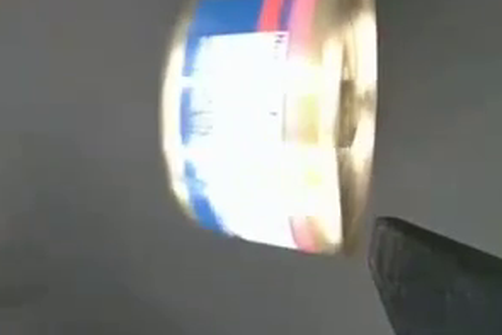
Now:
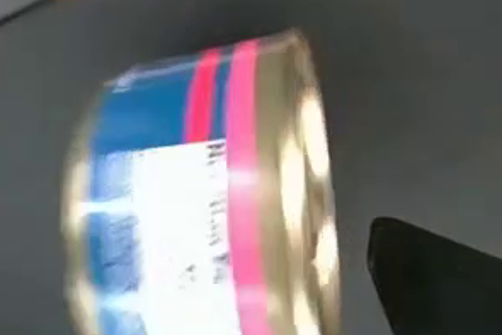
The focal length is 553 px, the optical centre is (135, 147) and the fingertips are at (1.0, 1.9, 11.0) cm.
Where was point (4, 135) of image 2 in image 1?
[111, 31]
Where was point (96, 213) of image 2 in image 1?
[188, 84]
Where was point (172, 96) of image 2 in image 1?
[251, 3]
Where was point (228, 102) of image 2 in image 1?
[290, 13]
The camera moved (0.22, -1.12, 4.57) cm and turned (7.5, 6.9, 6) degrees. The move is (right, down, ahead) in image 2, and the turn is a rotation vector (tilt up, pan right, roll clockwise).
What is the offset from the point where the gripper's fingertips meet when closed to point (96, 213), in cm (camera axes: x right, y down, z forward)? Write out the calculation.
Match in image 1: (188, 84)
Lens distortion: small
Corrected for the turn = (188, 84) rotated by (-7.5, -6.9, -6) degrees = (118, 155)
Disparity in y = 155 - 213 = -58 px
Pixels from centre = 155 - 147 = 8 px
Depth = (focal length × move down - pixels from centre × move ahead) / disparity = (553 × (-1.12) - 8 × 4.57) / (-58) = (-619.36 - 36.56) / (-58) = -655.92 / (-58) = 11.3 cm
Right of the camera = (x - centre x) × depth / focal length = (96 - 135) × 11.3 / 553 = -0.8 cm
Down from the camera = (y - centre y) × depth / focal length = (213 - 147) × 11.3 / 553 = 1.3 cm
Offset = (right, down, depth) - fingertips = (-0.8, 1.3, 11.3) - (1.0, 1.9, 11.0) = (-1.8, -0.6, 0.3) cm
Between the fingers? maybe
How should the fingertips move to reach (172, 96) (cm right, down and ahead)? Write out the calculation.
Match in image 1: (251, 3)
Lens distortion: small
Corrected for the turn = (251, 3) rotated by (-7.5, -6.9, -6) degrees = (170, 72)
Disparity in y = 72 - 96 = -24 px
Pixels from centre = 72 - 147 = -75 px
Depth = (focal length × move down - pixels from centre × move ahead) / disparity = (553 × (-1.12) - (-75) × 4.57) / (-24) = (-619.36 - (-342.75)) / (-24) = -276.61 / (-24) = 11.5 cm
Right of the camera = (x - centre x) × depth / focal length = (172 - 135) × 11.5 / 553 = 0.8 cm
Down from the camera = (y - centre y) × depth / focal length = (96 - 147) × 11.5 / 553 = -1.1 cm
Offset = (right, down, depth) - fingertips = (0.8, -1.1, 11.5) - (1.0, 1.9, 11.0) = (-0.2, -3.0, 0.5) cm
Between the fingers? no
